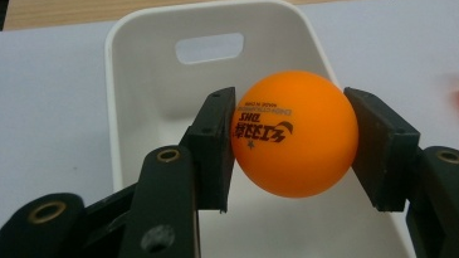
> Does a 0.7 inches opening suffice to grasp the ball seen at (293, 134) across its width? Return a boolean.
False
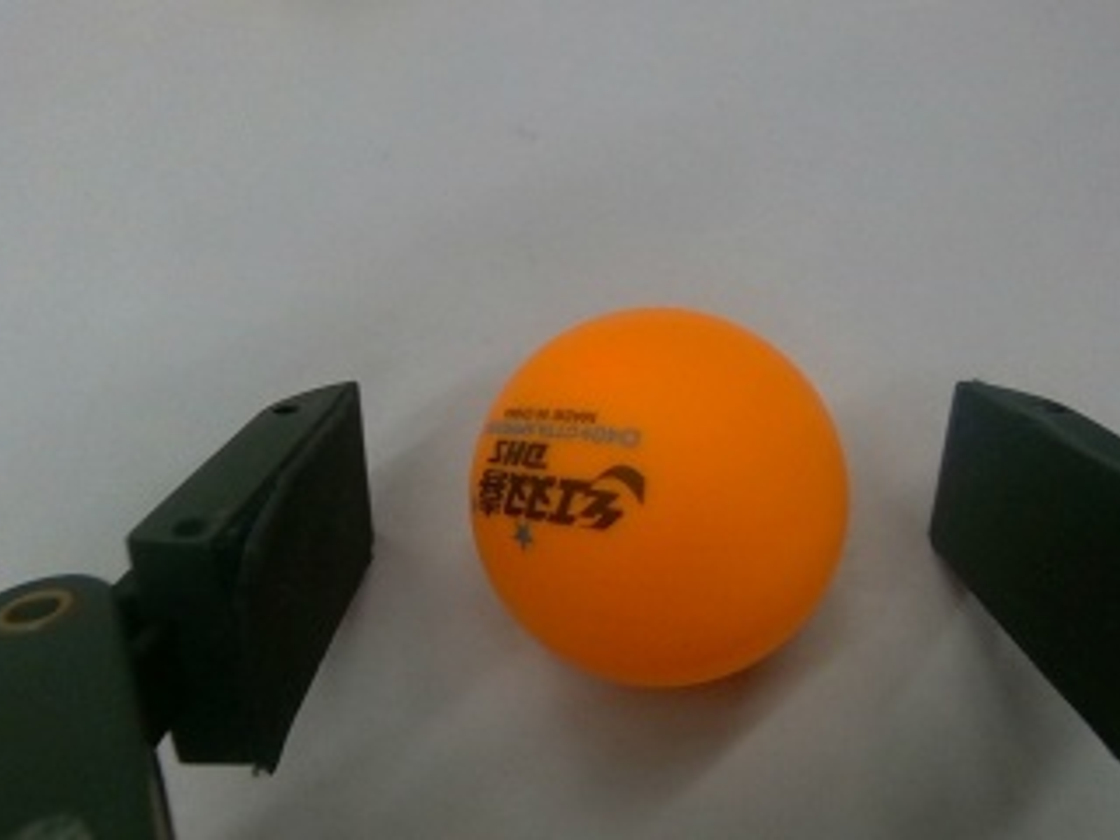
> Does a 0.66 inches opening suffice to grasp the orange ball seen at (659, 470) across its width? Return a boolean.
False
